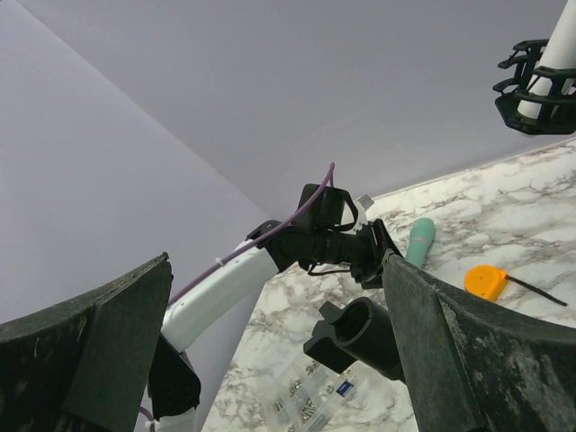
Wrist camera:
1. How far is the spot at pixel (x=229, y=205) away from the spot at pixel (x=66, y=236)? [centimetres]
Approximately 45.0 cm.
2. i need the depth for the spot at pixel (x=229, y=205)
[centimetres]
Approximately 109.4 cm.
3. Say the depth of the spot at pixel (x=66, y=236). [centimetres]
Approximately 77.6 cm.
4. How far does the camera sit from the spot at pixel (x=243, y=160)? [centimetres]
Approximately 102.3 cm.
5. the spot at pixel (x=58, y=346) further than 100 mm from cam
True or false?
False.
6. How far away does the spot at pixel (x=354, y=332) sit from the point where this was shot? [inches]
Approximately 11.4 in.
